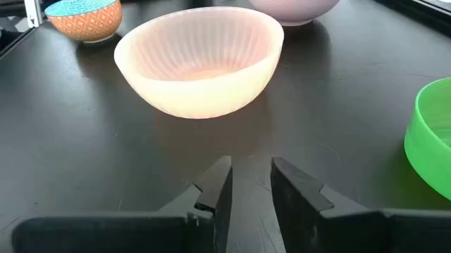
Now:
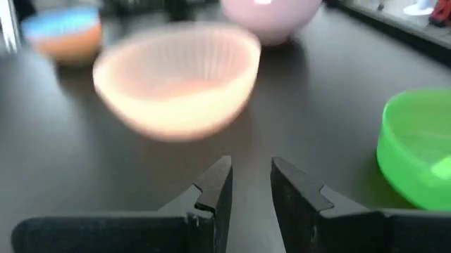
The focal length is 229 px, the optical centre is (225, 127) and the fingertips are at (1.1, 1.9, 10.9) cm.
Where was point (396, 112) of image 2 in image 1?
[430, 100]
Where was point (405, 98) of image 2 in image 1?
[444, 85]
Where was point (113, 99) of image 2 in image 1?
[132, 80]
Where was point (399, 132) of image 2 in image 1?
[432, 122]
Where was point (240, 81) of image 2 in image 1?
[261, 65]
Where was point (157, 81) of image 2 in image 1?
[178, 62]
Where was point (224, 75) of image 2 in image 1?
[244, 59]
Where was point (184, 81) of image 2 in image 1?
[205, 64]
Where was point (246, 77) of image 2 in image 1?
[267, 62]
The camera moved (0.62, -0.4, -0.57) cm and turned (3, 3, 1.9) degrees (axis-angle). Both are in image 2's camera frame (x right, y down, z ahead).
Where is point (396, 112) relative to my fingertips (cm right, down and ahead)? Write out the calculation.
Match in image 1: (430, 100)
Lens distortion: small
With the camera's turn undone = (430, 100) rotated by (-3, -3, -1.9) degrees = (408, 107)
Parallax in x = 408 - 396 = 12 px
Pixels from centre = 408 - 225 = 183 px
Depth = (focal length * move right - pixels from centre * move ahead) / parallax = (229 * 0.62 - 183 * (-0.57)) / 12 = (141.98 - (-104.31)) / 12 = 246.29 / 12 = 20.5 cm
Right of the camera: about 15.5 cm
Down from the camera: about -1.4 cm
From the fingertips = (right, down, depth) - fingertips = (15.5, -1.4, 20.5) - (1.1, 1.9, 10.9) = (14.4, -3.3, 9.6) cm
Between the fingers? no
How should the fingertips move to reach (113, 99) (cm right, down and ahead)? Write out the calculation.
Match in image 1: (132, 80)
Lens distortion: small
With the camera's turn undone = (132, 80) rotated by (-3, -3, -1.9) degrees = (117, 95)
Parallax in x = 117 - 113 = 4 px, too small to triangulate
Estimated depth: about 21.5 cm
Right of the camera: about -10.7 cm
Down from the camera: about -2.7 cm
From the fingertips = (right, down, depth) - fingertips = (-10.7, -2.7, 21.5) - (1.1, 1.9, 10.9) = (-11.8, -4.6, 10.6) cm
Between the fingers? no
